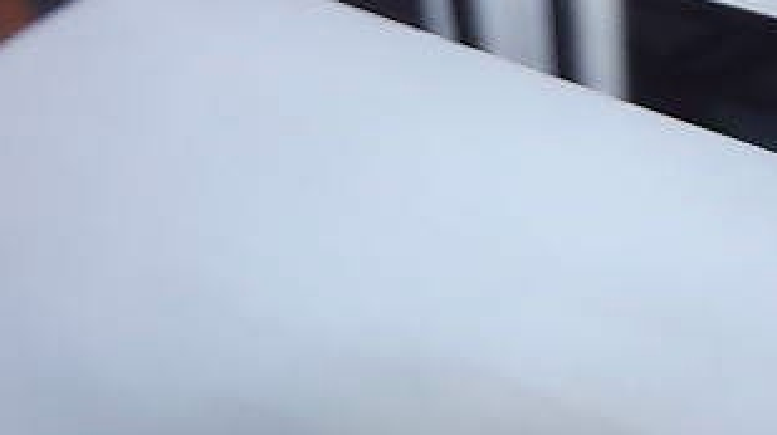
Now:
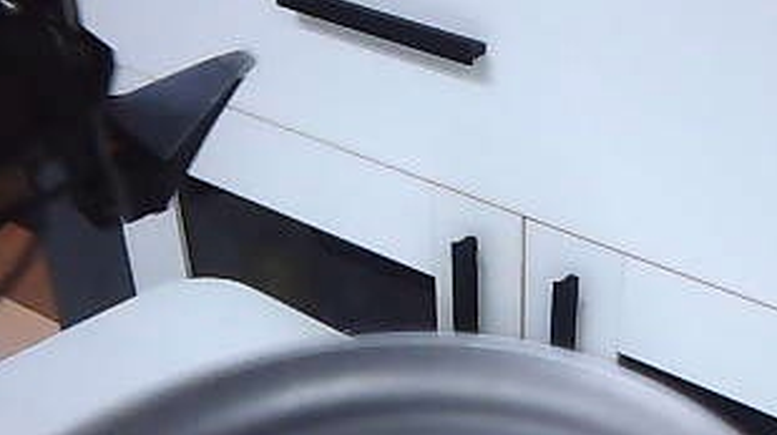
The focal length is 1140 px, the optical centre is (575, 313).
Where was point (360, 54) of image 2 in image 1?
out of view
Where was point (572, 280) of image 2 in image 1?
out of view
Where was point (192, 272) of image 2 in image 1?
out of view
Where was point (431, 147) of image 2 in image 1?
out of view
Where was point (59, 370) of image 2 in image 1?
[41, 62]
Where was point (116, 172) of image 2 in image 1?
moved
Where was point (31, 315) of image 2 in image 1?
hidden
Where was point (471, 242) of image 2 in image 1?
out of view
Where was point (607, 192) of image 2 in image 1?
out of view
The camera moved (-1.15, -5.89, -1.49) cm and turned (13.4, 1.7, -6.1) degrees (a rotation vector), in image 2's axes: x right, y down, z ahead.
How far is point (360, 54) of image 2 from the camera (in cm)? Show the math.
Same point in image 1: out of view, so can't triangulate
Estimated depth ≈ 70.0 cm
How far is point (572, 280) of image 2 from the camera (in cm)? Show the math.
Same point in image 1: out of view, so can't triangulate
Estimated depth ≈ 67.7 cm
